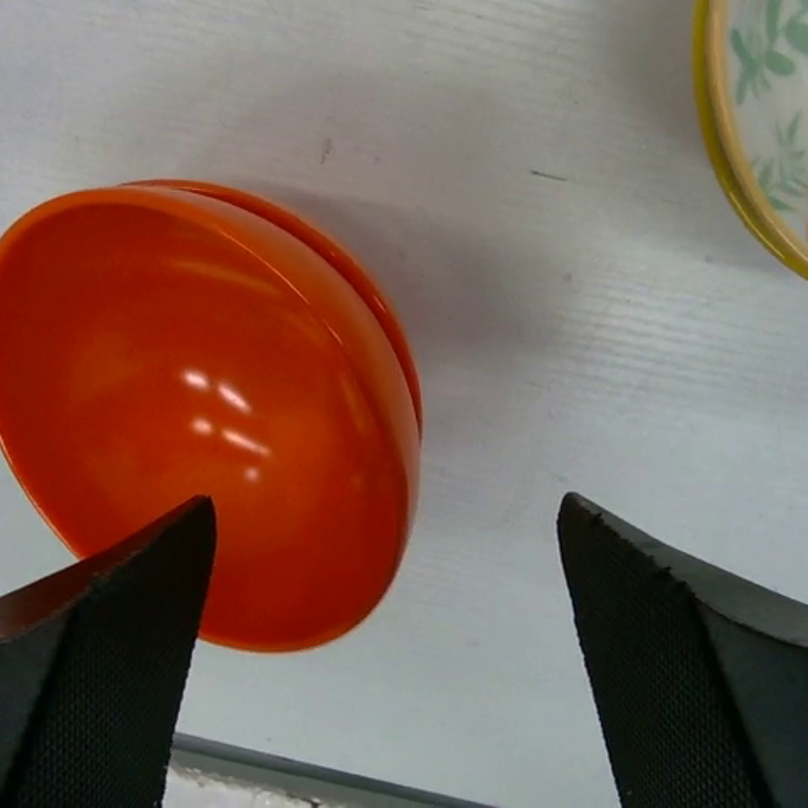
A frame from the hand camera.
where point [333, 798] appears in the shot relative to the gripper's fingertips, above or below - Below.
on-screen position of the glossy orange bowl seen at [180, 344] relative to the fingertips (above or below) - Above.
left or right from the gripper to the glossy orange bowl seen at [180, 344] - Left.
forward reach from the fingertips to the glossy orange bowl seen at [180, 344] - 37 millimeters.
